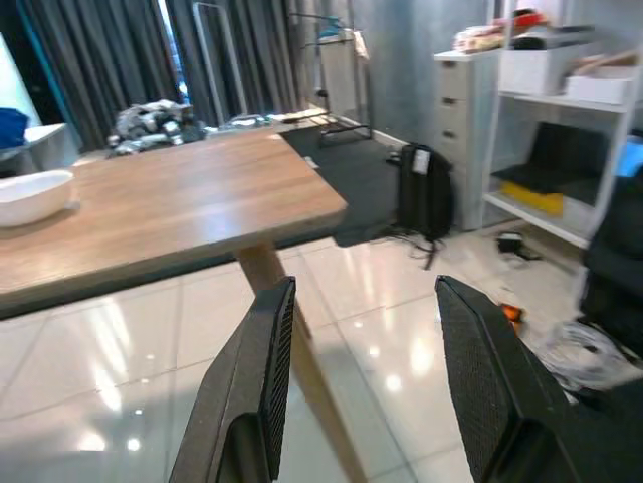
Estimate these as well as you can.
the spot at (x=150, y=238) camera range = 21 inches.
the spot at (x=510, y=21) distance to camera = 51 inches.
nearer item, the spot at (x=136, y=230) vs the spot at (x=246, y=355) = The spot at (x=246, y=355).
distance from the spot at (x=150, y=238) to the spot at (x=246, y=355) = 20 inches.
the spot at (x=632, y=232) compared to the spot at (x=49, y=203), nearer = The spot at (x=49, y=203).
